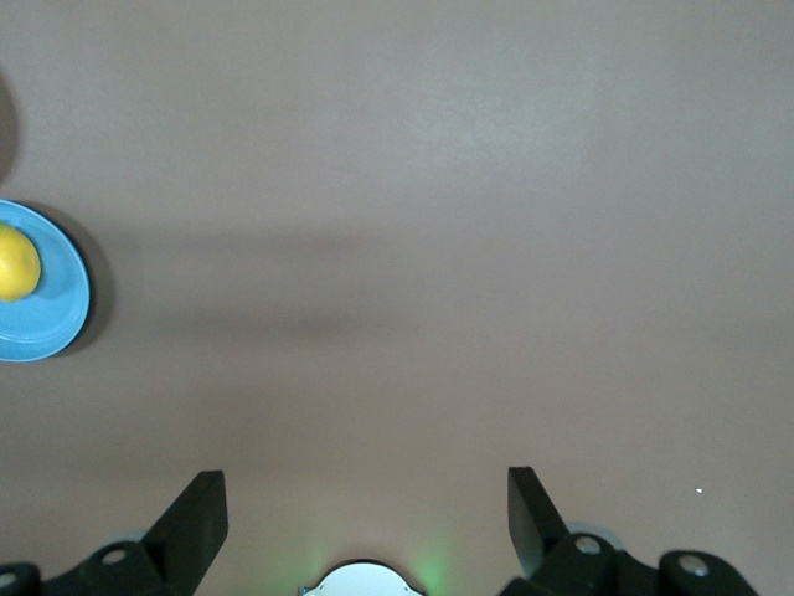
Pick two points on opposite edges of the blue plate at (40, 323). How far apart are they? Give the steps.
Physical size ≈ 16.9 cm
Edge pixels: (45, 217), (45, 356)
Size in the image = 356 - 217 = 139 px
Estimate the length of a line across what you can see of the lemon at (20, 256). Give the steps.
Physical size ≈ 7.5 cm
Edge pixels: (20, 232), (20, 298)
Size in the image = 298 - 232 = 66 px
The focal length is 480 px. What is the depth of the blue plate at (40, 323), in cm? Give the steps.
Distance from the camera = focal length · physical size / size in the image = 480 · 16.9 / 139 = 58.4 cm
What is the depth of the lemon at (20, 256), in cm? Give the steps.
Distance from the camera = focal length · physical size / size in the image = 480 · 7.5 / 66 = 54.5 cm
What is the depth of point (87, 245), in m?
0.57
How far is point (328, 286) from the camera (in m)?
0.59
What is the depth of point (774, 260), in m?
0.58
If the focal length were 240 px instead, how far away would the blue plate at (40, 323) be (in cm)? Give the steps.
Distance from the camera = focal length · physical size / size in the image = 240 · 16.9 / 139 = 29.2 cm
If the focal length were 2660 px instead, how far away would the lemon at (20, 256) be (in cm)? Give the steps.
Distance from the camera = focal length · physical size / size in the image = 2660 · 7.5 / 66 = 302.3 cm
